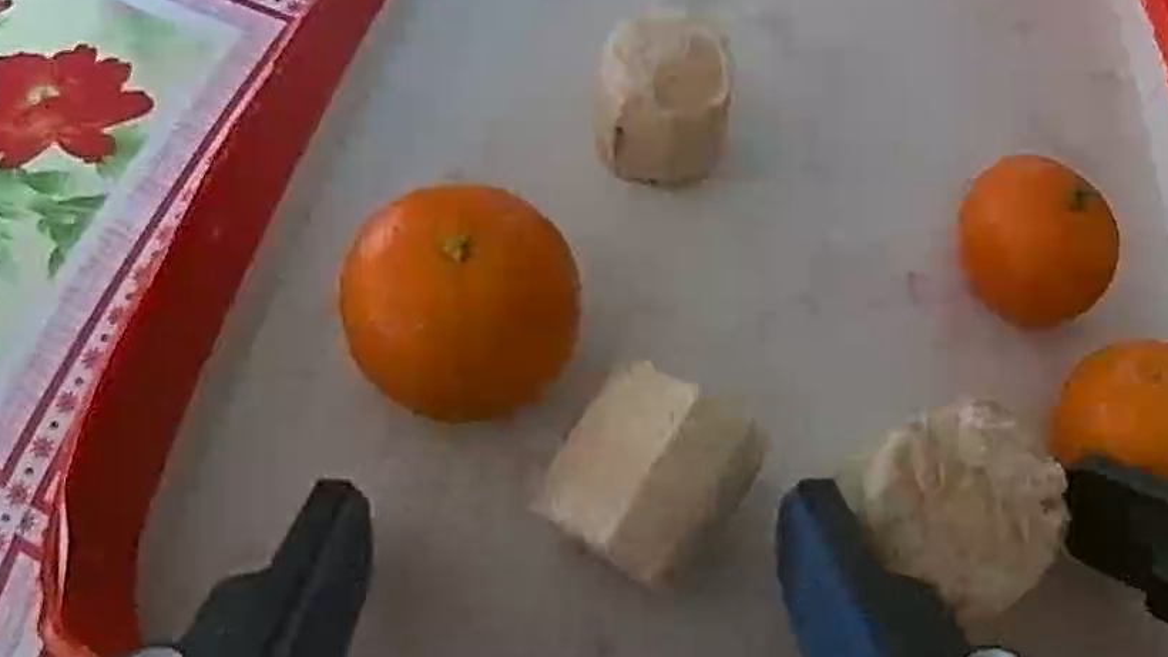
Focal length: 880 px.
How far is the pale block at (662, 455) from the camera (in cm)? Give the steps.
Physical size ≈ 2.7 cm
Edge pixels: (597, 555), (704, 392)
Apparent size = √((704 - 597)² + (555 - 392)²) = 195 px
Depth = focal length · physical size / apparent size = 880 · 2.7 / 195 = 12.2 cm
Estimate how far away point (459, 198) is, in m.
0.13
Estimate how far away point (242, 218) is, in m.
0.14
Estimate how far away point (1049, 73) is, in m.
0.20
